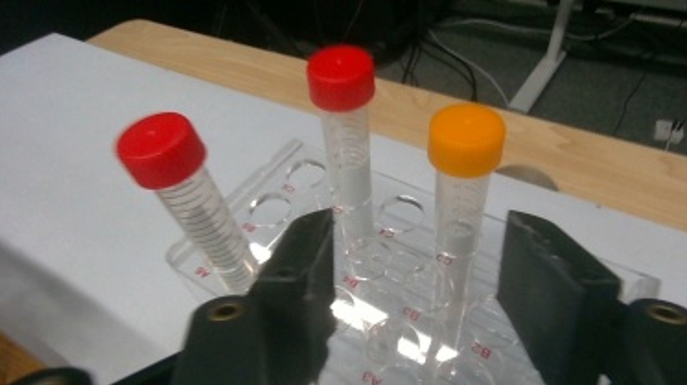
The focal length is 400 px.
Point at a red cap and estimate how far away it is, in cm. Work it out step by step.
Position in the image: (161, 151)
Endpoints: (129, 170), (193, 131)
Span in pixels = sqrt((193 - 129)^2 + (170 - 131)^2) = 75 px
Actual span ≈ 1.9 cm
Depth = focal length * actual span / span in pixels = 400 * 1.9 / 75 = 10.1 cm
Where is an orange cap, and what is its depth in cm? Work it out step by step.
Position in the image: (466, 129)
Endpoints: (430, 135), (501, 146)
Span in pixels = sqrt((501 - 430)^2 + (146 - 135)^2) = 72 px
Actual span ≈ 1.9 cm
Depth = focal length * actual span / span in pixels = 400 * 1.9 / 72 = 10.6 cm
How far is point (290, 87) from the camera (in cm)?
39.3
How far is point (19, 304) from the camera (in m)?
0.226
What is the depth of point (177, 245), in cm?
14.9
